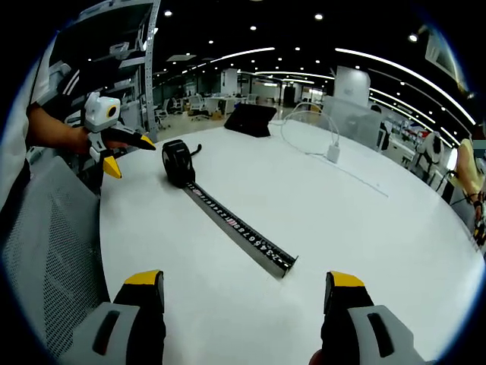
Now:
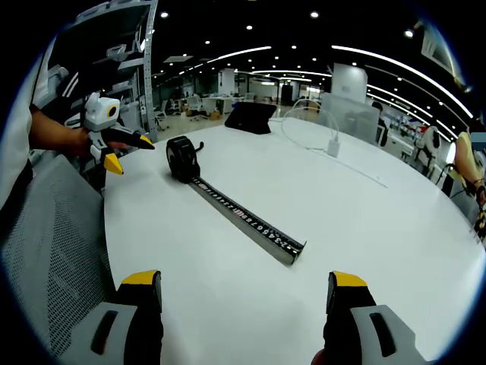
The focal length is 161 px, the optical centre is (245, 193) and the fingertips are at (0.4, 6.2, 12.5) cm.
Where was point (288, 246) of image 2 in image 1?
[280, 259]
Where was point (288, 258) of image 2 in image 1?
[279, 272]
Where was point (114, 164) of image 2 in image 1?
[112, 168]
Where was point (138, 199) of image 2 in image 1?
[134, 203]
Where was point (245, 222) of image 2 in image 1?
[237, 232]
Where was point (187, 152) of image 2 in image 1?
[181, 157]
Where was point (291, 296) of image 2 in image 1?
[283, 306]
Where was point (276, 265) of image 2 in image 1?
[267, 277]
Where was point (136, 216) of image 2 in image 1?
[132, 219]
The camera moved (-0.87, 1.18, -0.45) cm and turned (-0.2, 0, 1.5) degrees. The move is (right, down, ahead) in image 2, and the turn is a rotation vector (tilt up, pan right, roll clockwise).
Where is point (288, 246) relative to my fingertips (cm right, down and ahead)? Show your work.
Match in image 1: (280, 259)
Lens distortion: too large to triangulate
Depth ~ 17.4 cm
Right of the camera ~ 5.0 cm
Down from the camera ~ 6.1 cm
From the fingertips = (right, down, depth) - fingertips = (5.0, 6.1, 17.4) - (0.4, 6.2, 12.5) = (4.6, -0.1, 4.9) cm
Between the fingers? no
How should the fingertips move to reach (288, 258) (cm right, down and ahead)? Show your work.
Match in image 1: (279, 272)
Lens distortion: too large to triangulate
Depth ~ 17.6 cm
Right of the camera ~ 5.2 cm
Down from the camera ~ 7.8 cm
From the fingertips = (right, down, depth) - fingertips = (5.2, 7.8, 17.6) - (0.4, 6.2, 12.5) = (4.8, 1.6, 5.1) cm
Between the fingers? no
